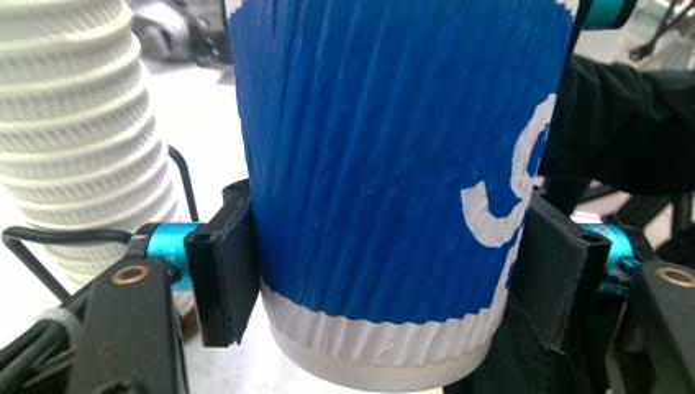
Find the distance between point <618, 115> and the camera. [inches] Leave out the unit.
13.3

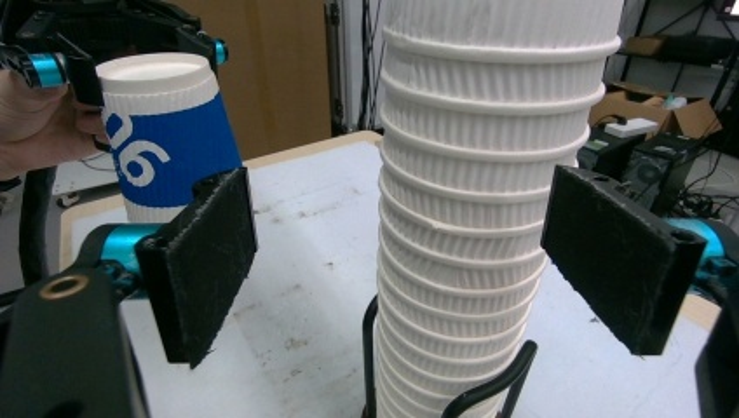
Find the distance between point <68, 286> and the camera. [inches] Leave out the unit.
2.4

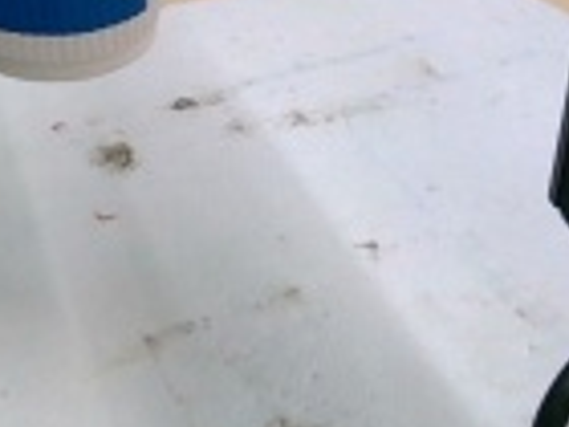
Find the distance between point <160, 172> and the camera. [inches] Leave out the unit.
19.3

